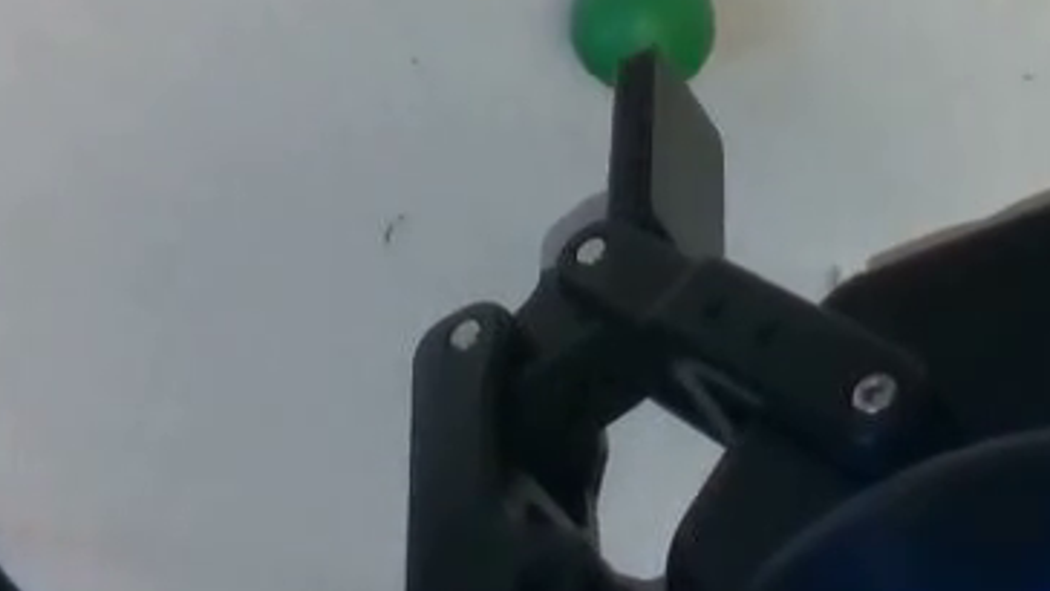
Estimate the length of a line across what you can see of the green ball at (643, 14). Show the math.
True span ≈ 4.4 cm
Edge pixels: (568, 20), (715, 9)
Apparent span = √((715 − 568)² + (20 − 9)²) = 147 px
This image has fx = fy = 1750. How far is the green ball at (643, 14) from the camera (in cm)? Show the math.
Depth = focal length × true span / apparent span = 1750 × 4.4 / 147 = 52.4 cm
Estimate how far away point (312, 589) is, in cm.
74.0
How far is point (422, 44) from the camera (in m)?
0.565
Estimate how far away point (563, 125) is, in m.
0.584
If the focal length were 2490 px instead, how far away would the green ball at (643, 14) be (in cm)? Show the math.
Depth = focal length × true span / apparent span = 2490 × 4.4 / 147 = 74.5 cm
